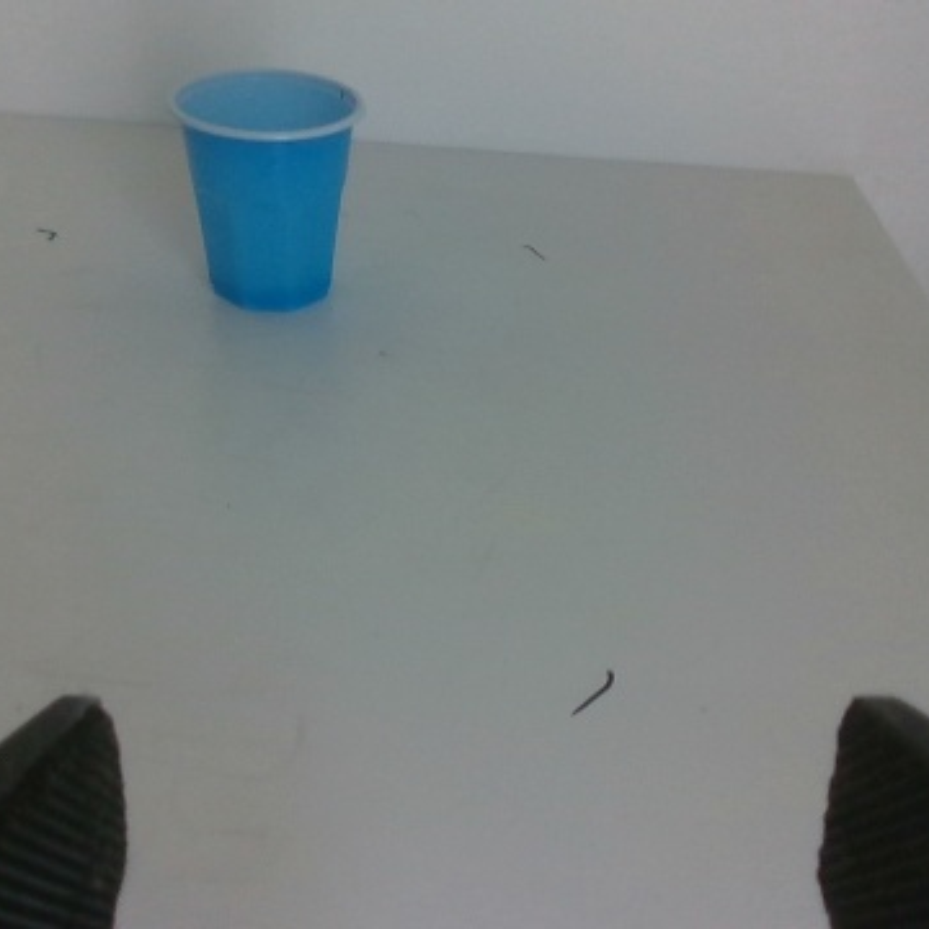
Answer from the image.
Am I, at my fingertips, closer than 30 centimetres to the cup at (256,202)? (yes/no)
No
